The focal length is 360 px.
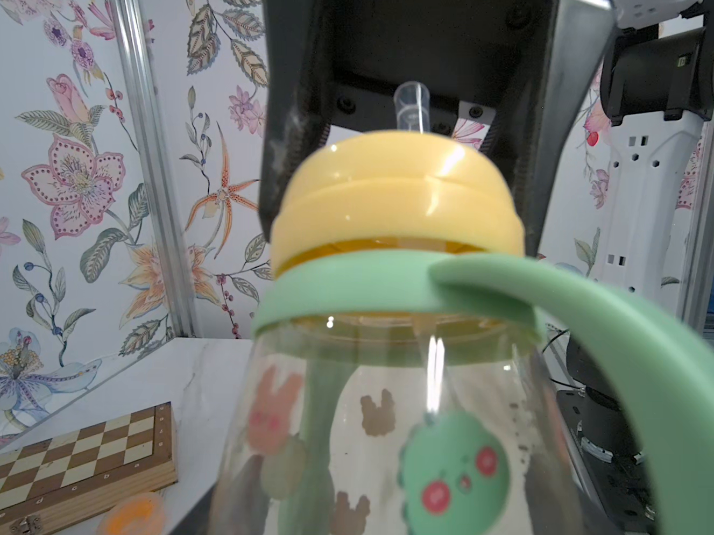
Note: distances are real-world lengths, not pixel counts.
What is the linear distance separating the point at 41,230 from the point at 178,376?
291mm

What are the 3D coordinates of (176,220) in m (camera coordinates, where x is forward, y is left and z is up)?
(0.819, 0.376, 0.093)

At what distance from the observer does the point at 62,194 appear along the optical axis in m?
0.645

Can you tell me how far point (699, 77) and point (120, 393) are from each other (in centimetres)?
80.3

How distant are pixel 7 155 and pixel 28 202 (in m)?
0.065

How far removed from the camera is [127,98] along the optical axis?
0.753 metres

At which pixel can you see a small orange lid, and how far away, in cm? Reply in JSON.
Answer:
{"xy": [132, 526], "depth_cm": 35.8}

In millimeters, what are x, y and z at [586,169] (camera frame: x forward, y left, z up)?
(595, -406, 163)

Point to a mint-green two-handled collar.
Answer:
[393,294]

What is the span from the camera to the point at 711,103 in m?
0.265

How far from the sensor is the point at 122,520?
0.363 m

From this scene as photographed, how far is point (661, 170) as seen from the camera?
0.287 metres

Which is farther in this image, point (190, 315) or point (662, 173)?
point (190, 315)

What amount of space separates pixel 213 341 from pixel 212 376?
0.142 meters

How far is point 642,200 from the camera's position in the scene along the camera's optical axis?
297 millimetres

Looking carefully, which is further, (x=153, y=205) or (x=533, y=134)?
(x=153, y=205)

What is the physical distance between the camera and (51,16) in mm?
631

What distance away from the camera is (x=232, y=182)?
2.521 ft

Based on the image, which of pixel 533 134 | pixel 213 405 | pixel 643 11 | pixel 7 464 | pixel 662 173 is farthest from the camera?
pixel 213 405

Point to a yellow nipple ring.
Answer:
(393, 200)
